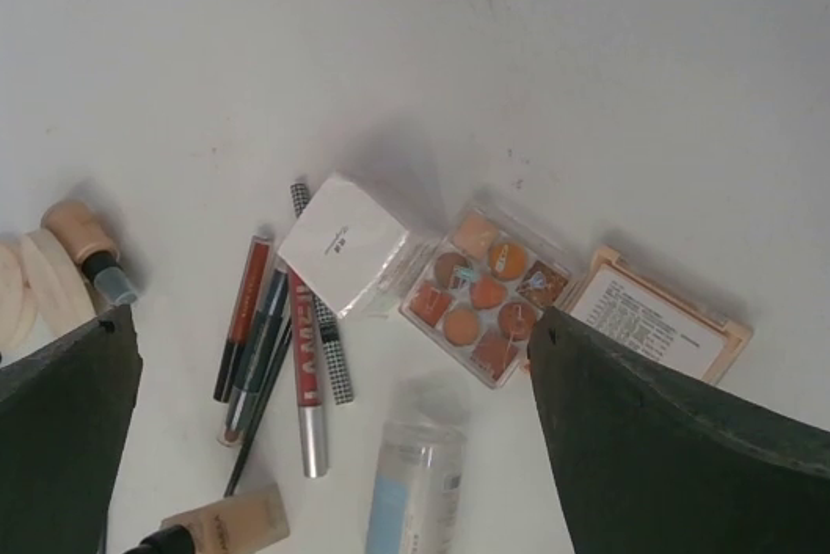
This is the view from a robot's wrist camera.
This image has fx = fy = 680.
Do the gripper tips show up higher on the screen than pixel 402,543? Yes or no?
Yes.
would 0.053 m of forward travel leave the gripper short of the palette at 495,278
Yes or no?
yes
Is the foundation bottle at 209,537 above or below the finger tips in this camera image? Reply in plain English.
In the camera image, the foundation bottle at 209,537 is below the finger tips.
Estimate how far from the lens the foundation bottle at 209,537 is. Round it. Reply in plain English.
The camera is 0.34 m from the foundation bottle at 209,537.
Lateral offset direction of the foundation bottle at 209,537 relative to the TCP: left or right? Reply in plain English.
Confirmed: left.
